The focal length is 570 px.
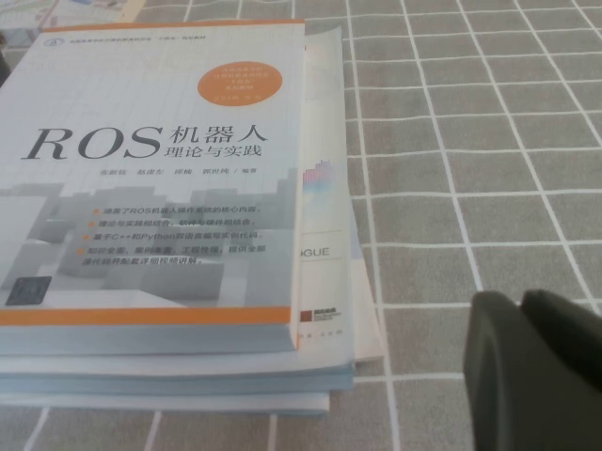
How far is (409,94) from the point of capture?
0.40 m

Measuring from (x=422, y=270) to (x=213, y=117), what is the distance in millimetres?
142

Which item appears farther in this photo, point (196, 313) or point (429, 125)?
point (429, 125)

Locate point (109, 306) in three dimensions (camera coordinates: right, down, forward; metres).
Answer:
(-0.073, 0.030, 0.225)

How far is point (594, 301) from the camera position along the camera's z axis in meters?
0.26

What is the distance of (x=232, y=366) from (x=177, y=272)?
0.04 m

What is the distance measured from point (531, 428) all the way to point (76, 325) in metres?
0.19

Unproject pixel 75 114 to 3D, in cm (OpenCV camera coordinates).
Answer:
(-12.4, -6.7, 32.7)

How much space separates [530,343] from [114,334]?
6.75 inches

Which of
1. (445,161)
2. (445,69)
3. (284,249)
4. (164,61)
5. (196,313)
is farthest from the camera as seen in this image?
(445,69)

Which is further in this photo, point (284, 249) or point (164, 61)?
point (164, 61)

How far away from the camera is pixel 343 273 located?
253 millimetres

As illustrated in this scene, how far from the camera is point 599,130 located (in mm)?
357

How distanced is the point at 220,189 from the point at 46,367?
0.11m

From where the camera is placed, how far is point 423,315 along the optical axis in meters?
0.26

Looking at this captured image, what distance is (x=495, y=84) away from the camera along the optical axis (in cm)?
40.2

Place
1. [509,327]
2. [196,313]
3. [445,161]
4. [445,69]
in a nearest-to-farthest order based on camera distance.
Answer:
[509,327], [196,313], [445,161], [445,69]

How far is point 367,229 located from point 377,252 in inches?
0.67

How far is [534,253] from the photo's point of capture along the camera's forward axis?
285 mm

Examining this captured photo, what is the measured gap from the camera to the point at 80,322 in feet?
0.72

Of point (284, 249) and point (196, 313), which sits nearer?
point (196, 313)

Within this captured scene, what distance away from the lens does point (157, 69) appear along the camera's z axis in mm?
361

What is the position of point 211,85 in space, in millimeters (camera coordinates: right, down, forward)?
(-49, -88, 342)
